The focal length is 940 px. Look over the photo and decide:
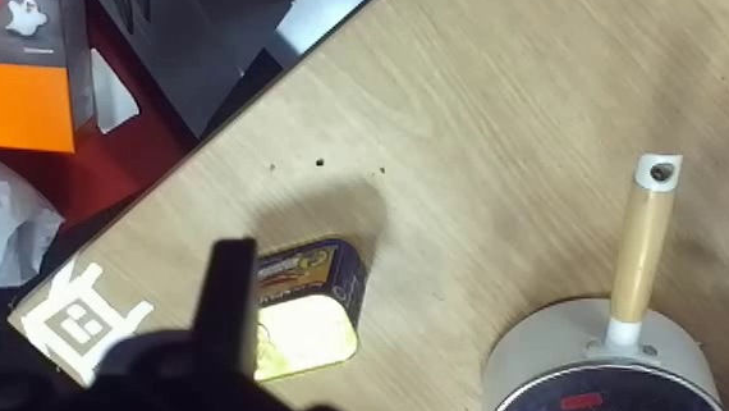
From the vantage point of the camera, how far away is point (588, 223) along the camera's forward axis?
65.6cm

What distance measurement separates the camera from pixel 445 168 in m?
0.65

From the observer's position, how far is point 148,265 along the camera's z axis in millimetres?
724

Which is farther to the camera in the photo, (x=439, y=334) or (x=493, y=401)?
(x=439, y=334)

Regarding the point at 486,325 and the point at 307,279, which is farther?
the point at 486,325

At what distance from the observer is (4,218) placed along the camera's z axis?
2.802 ft

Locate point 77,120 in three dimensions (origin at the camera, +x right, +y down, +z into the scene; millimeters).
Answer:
(-264, -78, 853)

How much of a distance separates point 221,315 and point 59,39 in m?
0.74

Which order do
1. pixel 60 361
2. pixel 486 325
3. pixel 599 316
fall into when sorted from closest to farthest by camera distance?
pixel 599 316
pixel 486 325
pixel 60 361

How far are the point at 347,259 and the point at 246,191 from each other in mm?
89

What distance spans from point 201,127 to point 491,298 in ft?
1.34

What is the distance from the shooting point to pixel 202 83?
1009 millimetres

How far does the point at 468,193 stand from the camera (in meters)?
0.66

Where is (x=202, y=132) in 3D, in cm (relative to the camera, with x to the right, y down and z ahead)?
(-16.8, -7.6, 96.4)

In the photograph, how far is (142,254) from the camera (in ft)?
2.36

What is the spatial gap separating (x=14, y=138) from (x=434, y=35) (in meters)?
0.44

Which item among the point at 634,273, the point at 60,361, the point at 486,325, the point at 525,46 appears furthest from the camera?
the point at 60,361

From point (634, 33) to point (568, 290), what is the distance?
0.19 meters

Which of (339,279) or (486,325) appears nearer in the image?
(339,279)

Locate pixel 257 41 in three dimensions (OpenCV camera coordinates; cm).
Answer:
(-14.0, -21.4, 121.4)

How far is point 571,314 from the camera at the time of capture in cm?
66.4

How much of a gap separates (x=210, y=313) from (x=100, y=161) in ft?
2.70

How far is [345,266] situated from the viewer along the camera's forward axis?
65.9cm
